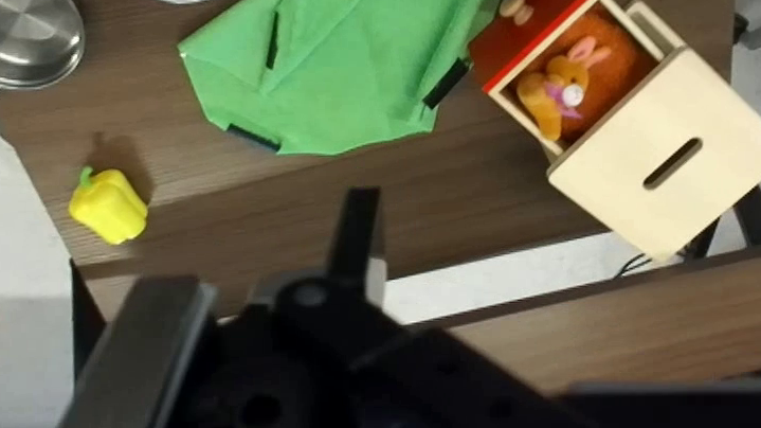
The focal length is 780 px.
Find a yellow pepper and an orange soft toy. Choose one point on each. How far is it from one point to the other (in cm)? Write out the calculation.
Yellow pepper: pixel (109, 209), depth ~ 64.7 cm
Orange soft toy: pixel (540, 103), depth ~ 55.7 cm
Difference in the image plane ~ 36.1 cm
Depth difference = 64.7 - 55.7 = 9.0 cm
Total distance = sqrt(difference in the image plane**2 + depth difference**2) = sqrt(36.1**2 + 9.0**2) = 37.2 cm
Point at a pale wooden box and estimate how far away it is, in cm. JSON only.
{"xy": [673, 147], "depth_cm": 56.3}
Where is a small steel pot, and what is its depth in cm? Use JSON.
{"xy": [8, 24], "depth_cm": 59.1}
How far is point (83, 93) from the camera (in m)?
0.633
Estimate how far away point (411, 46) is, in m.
0.620
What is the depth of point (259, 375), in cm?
11.0
